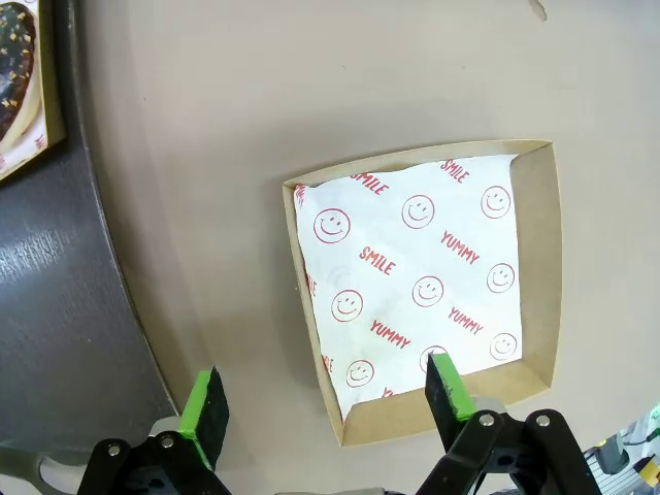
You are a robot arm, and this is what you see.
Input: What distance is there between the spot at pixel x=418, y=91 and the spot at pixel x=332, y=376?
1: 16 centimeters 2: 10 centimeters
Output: 1
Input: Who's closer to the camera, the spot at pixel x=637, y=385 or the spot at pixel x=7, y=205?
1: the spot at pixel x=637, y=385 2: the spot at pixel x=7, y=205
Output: 2
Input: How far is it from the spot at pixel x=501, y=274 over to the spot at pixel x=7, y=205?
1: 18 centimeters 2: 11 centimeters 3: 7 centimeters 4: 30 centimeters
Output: 4
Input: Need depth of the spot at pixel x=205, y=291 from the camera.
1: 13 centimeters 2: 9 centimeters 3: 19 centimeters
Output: 3
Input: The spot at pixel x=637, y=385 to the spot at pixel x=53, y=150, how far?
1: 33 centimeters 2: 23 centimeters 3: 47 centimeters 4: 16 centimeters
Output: 3
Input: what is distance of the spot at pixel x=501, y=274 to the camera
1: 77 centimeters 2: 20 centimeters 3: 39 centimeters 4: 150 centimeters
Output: 2
